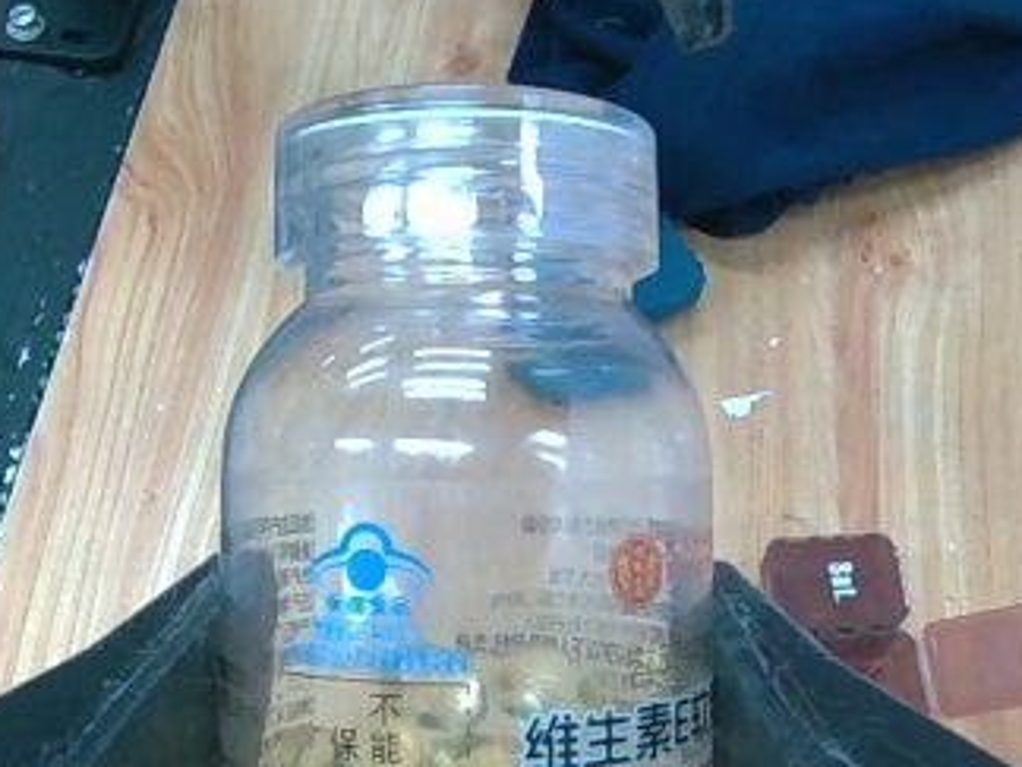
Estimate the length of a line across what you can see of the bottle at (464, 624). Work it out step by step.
Actual span ≈ 4.5 cm
Opposite edges: (228, 624), (711, 624)
Span in the image = 711 - 228 = 483 px
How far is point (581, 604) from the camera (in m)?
0.104
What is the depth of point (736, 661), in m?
0.113
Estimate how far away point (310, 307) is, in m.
0.116
